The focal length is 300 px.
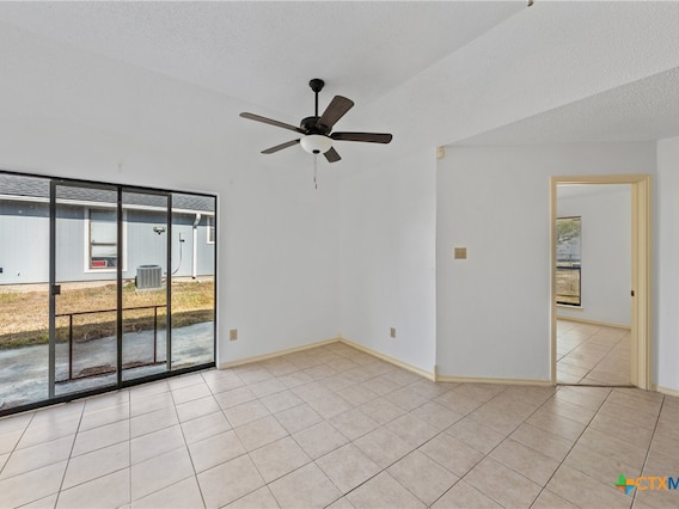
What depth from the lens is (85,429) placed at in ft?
7.38

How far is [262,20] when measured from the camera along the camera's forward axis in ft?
6.08

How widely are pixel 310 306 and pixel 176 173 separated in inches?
93.8

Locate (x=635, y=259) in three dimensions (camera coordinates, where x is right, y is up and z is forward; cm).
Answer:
(301, -6, 307)

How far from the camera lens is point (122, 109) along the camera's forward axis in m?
2.58

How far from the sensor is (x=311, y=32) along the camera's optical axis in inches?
76.9

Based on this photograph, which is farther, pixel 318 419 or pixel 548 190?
pixel 548 190

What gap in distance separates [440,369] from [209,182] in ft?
10.9

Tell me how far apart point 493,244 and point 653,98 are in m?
1.54

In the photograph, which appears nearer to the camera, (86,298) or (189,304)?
(86,298)

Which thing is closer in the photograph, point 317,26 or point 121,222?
point 317,26

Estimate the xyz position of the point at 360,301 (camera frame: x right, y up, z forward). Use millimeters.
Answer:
(301, -685, 4272)

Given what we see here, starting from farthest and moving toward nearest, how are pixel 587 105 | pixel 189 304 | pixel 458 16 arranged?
pixel 189 304 → pixel 587 105 → pixel 458 16

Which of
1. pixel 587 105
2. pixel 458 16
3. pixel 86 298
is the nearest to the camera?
pixel 458 16

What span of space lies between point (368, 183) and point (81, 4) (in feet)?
10.2

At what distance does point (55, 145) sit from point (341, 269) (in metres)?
3.47

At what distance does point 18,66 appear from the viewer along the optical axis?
210 centimetres

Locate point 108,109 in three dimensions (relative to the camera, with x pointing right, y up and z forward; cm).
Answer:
(-203, 128, 256)

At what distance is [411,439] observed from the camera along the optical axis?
2186 mm

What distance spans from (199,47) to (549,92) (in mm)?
2589

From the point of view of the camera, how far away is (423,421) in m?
2.42

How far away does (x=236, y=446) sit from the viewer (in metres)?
2.09

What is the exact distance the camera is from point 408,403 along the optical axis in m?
2.72
